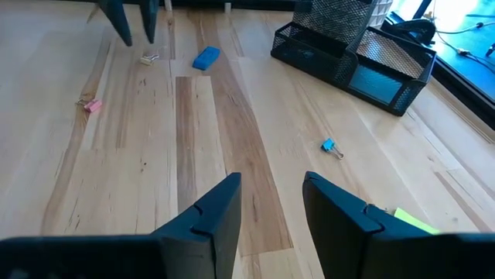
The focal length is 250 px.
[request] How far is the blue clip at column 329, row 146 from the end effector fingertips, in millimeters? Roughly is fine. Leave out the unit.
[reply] 177
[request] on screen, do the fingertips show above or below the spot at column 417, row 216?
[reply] above
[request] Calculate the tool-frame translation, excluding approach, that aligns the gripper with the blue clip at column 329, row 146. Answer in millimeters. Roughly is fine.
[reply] right by 71, then down by 45
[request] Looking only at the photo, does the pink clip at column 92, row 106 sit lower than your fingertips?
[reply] no
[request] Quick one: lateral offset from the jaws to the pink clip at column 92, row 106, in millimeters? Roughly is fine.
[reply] left by 182
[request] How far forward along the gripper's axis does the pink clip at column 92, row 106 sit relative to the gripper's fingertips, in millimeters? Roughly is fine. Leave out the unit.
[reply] 168
